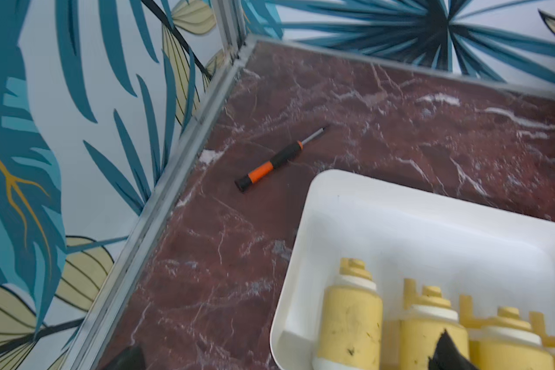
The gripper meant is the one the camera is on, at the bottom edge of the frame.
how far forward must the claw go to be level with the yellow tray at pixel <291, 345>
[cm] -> 12.6
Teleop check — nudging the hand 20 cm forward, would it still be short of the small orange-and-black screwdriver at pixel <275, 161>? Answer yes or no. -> Yes.
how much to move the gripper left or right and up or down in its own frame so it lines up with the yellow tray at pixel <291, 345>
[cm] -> right by 0.6 and down by 16.3
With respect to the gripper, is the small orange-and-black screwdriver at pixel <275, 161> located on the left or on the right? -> left
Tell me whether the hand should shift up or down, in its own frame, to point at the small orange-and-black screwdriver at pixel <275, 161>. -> down
